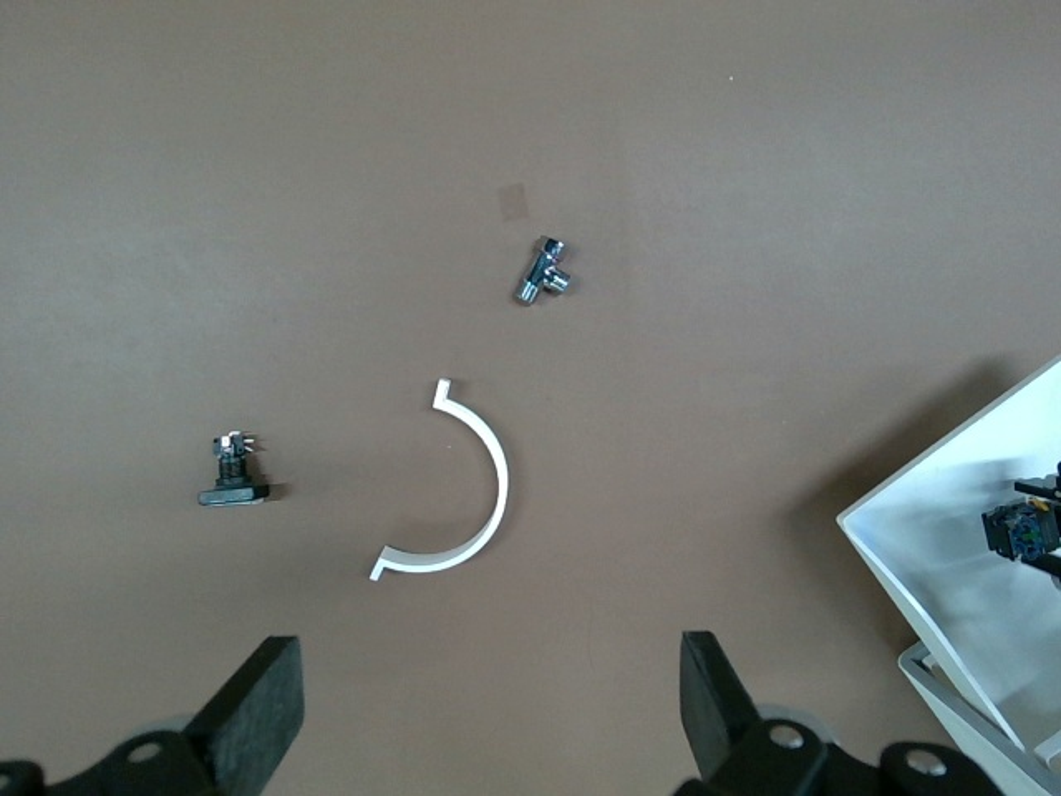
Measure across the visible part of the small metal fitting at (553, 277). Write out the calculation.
Physical size: about 3.6 cm
Endpoints: (530, 267), (568, 283)
Apparent size = sqrt((568 - 530)^2 + (283 - 267)^2) = 41 px
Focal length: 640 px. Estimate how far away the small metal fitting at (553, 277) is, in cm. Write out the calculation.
Depth = focal length * physical size / apparent size = 640 * 3.6 / 41 = 56.2 cm
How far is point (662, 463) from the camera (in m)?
0.593
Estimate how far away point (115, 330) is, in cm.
56.9
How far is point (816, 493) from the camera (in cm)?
59.9
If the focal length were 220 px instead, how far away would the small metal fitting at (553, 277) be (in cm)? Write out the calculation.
Depth = focal length * physical size / apparent size = 220 * 3.6 / 41 = 19.3 cm
